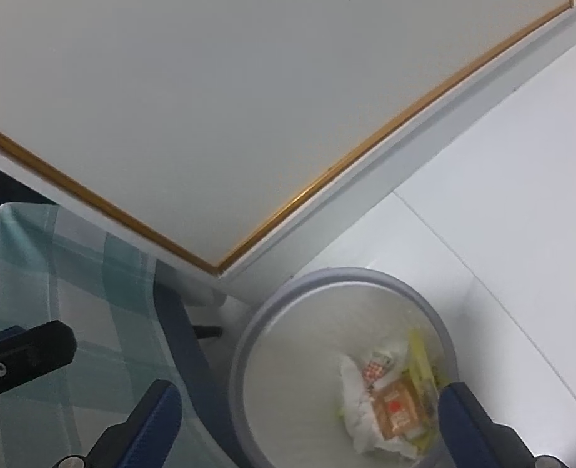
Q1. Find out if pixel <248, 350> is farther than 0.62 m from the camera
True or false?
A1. False.

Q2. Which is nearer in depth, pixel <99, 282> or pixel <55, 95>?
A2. Pixel <55, 95>.

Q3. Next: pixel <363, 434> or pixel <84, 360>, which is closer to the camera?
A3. Pixel <84, 360>.

